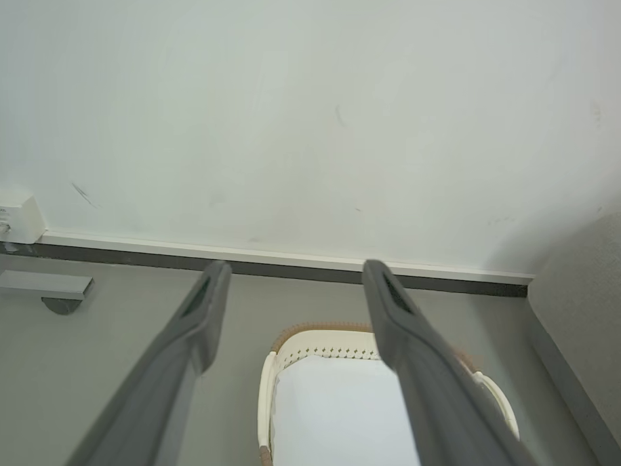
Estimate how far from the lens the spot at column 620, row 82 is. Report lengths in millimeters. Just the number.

544

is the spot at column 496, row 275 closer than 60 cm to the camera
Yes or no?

No

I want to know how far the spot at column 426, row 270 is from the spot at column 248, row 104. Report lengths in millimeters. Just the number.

517

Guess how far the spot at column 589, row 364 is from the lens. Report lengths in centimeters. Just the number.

51.4

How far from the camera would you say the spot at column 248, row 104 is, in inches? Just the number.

21.3

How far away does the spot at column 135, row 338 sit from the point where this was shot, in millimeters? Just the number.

584

